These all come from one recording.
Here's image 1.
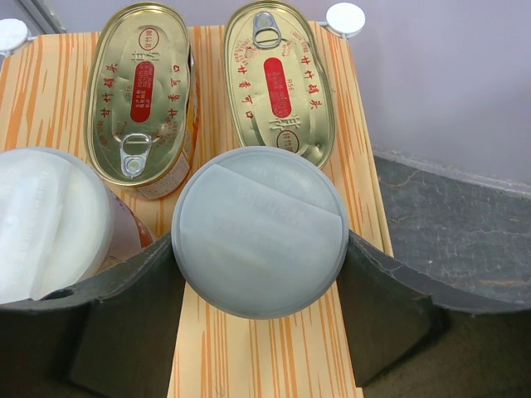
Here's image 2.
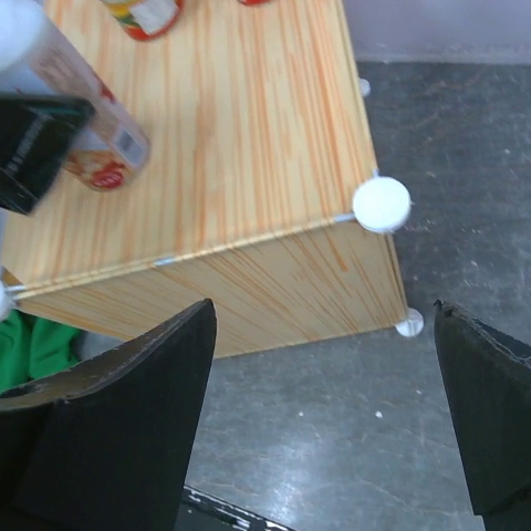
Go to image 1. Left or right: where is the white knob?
Left
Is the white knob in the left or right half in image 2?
Right
